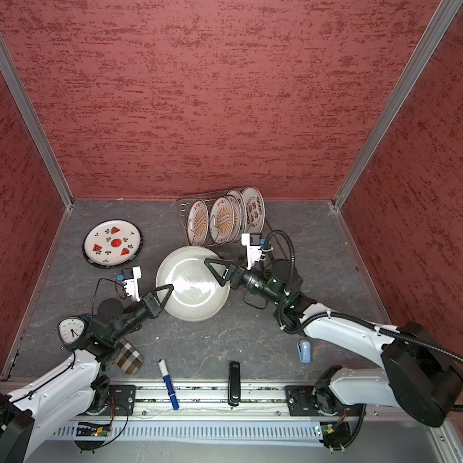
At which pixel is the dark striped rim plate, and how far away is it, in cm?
(110, 243), 108.1 cm
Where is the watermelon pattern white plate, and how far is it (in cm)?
(110, 243), 108.1 cm
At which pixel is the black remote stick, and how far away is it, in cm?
(234, 367), 78.3 cm
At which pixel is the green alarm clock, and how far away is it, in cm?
(75, 332), 82.7 cm
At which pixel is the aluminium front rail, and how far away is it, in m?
(196, 402), 0.764 m
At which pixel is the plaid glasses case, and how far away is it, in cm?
(128, 359), 78.9 cm
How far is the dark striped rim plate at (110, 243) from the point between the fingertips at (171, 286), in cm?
40.2
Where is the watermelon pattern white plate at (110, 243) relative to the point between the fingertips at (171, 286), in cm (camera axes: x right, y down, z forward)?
-25.7, -10.4, 29.1
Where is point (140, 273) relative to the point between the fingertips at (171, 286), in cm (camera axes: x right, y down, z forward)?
-8.1, -4.2, -4.2
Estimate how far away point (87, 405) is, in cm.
62.2
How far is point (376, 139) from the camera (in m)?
1.035
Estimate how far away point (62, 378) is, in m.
0.523
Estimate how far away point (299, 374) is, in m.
0.802
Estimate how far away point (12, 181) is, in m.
0.899
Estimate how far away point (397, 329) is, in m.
0.477
